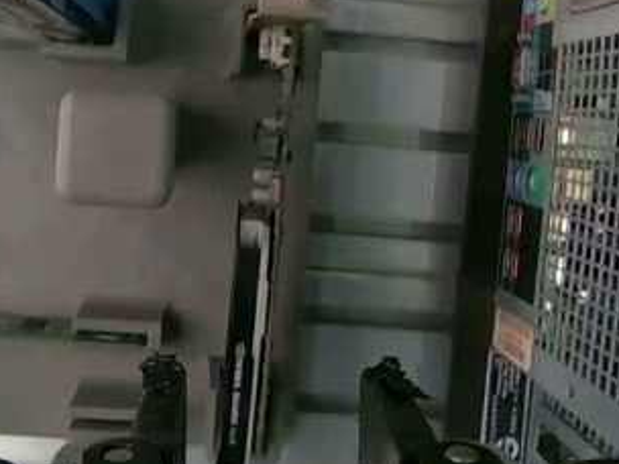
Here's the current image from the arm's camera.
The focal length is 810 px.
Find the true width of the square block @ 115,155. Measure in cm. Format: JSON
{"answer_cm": 2.9}
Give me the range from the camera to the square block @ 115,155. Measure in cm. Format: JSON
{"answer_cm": 20.2}
